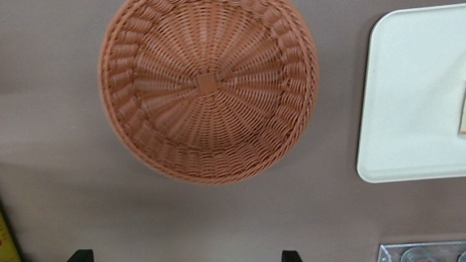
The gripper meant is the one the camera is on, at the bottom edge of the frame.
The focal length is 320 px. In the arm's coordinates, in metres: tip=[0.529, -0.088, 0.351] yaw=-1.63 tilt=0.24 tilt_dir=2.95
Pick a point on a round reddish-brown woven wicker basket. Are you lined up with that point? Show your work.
Round reddish-brown woven wicker basket: pixel (208, 71)
Spot straight below the gripper: (211, 99)
Error right in the picture ≈ -0.002 m
Error up in the picture ≈ 0.041 m
Picture right, in the arm's axes = (cos(yaw), sin(yaw)) = (cos(-1.63), sin(-1.63)) = (-0.059, -0.998)
Picture up, in the arm's axes = (-sin(yaw), cos(yaw)) = (0.998, -0.059)
Move = error right × picture right + error up × picture up = -0.002 × (-0.059, -0.998) + 0.041 × (0.998, -0.059) = (0.041, 0.000) m
Target = tip + move = (0.529, -0.088) + (0.041, 0.000) = (0.570, -0.088) m
Distance to move = √(0.041² + 0.000²) = 0.041 m
Lined up (within 0.02 m)? 0.041 ≥ 0.02, so no
